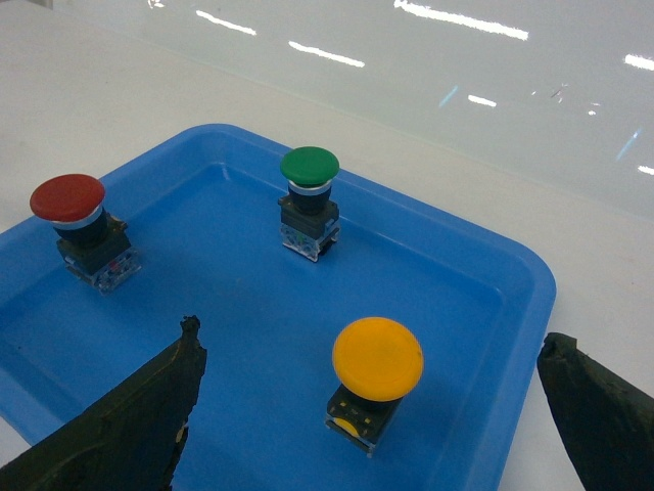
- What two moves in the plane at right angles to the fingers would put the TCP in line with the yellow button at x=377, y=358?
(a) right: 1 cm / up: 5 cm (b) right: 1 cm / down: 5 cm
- (b)
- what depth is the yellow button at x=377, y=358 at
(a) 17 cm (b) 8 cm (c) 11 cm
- (a)
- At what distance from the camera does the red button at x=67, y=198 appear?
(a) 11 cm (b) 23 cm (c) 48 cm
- (b)
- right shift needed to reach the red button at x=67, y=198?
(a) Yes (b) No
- (b)
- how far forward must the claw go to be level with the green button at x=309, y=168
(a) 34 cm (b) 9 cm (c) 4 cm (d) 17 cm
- (d)
